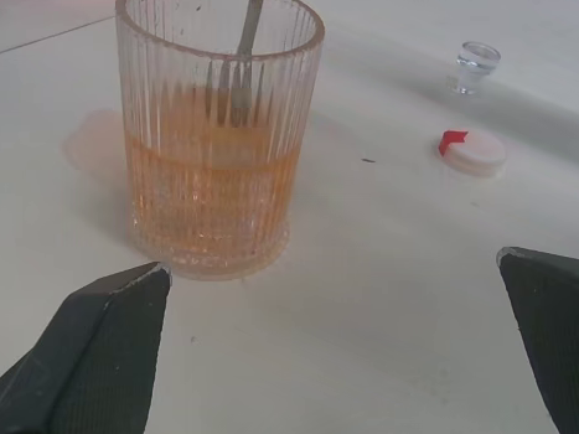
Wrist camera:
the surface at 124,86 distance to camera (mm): 167
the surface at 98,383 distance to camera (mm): 66
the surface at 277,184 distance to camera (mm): 186
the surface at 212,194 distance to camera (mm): 175
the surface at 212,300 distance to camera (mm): 193
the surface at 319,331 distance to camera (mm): 188
